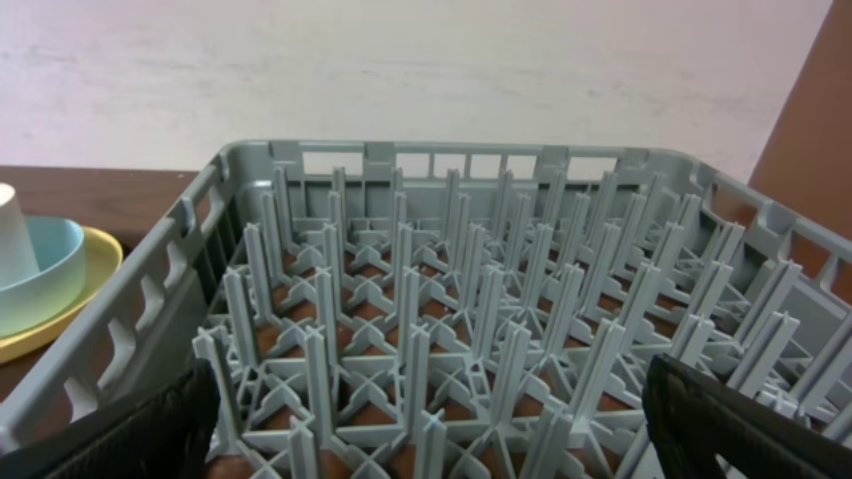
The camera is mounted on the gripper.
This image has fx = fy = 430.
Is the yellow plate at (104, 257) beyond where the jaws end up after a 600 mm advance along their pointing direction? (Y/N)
N
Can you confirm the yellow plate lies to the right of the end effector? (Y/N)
N
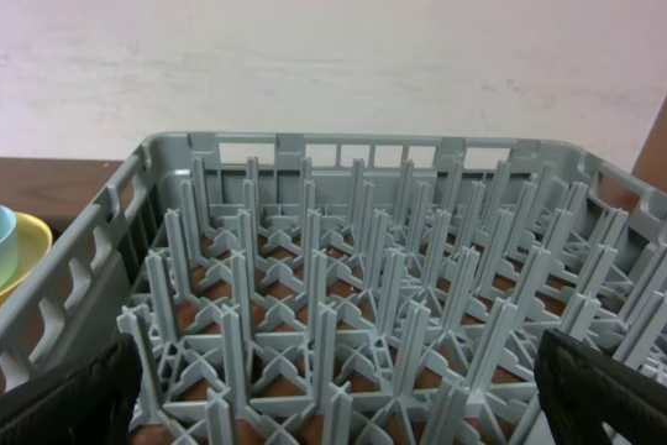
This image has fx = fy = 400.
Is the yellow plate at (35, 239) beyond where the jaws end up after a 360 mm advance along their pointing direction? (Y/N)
N
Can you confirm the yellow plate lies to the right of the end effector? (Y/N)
N
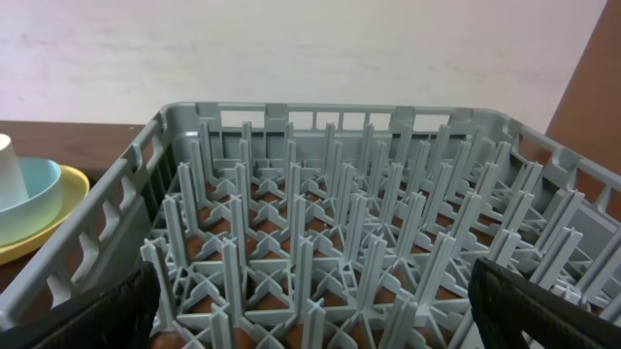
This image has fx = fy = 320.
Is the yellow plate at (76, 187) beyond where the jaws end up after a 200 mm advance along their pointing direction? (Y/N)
Y
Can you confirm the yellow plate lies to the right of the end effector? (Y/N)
N
